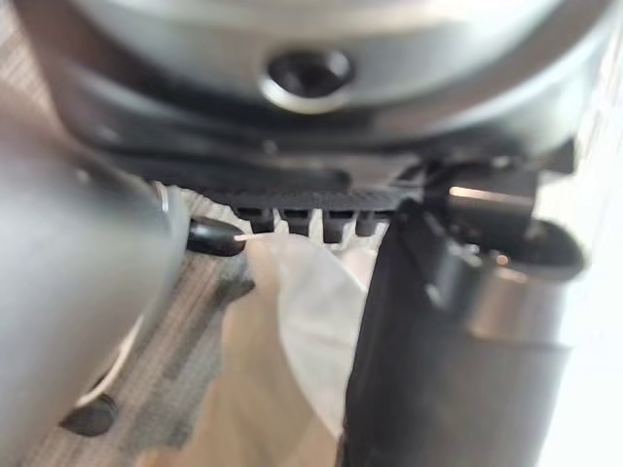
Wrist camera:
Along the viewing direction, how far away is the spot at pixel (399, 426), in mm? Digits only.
49
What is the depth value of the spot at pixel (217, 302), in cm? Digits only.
53.7
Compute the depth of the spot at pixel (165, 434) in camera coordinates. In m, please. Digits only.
0.521
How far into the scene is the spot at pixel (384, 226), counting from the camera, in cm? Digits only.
12.0
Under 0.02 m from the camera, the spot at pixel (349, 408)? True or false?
False
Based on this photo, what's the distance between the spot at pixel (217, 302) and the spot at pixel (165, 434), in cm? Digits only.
25.6
